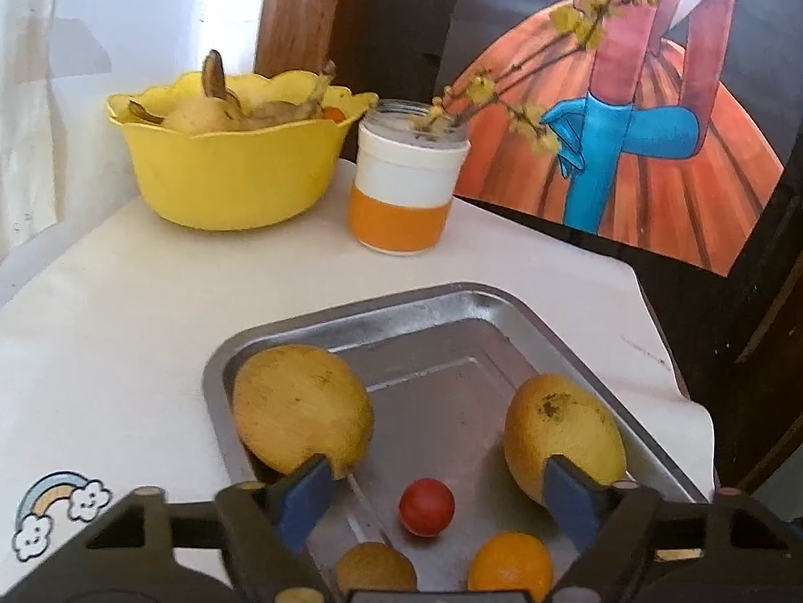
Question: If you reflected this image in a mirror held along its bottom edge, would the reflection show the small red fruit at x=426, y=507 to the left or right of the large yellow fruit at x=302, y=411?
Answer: Right

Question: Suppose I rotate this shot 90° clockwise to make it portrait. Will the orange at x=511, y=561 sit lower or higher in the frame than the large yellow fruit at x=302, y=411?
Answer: Lower

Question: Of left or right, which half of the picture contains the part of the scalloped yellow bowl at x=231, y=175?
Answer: Left

